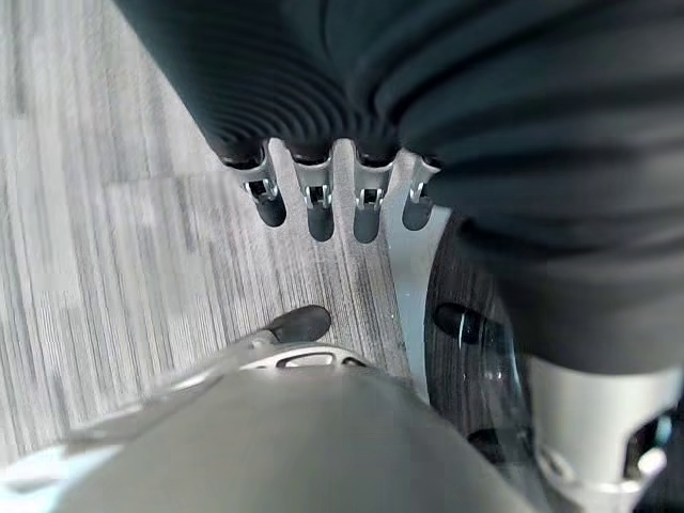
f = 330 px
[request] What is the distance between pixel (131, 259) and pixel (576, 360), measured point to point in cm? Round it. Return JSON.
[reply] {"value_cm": 61}
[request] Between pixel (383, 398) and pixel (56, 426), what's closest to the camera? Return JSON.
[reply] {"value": "pixel (383, 398)"}
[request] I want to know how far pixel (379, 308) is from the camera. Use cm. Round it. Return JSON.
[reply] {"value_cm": 58}
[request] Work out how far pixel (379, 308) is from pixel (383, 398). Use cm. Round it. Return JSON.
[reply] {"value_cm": 46}
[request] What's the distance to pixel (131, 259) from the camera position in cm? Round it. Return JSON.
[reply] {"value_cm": 53}
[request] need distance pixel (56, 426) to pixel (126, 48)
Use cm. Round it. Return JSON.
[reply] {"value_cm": 61}
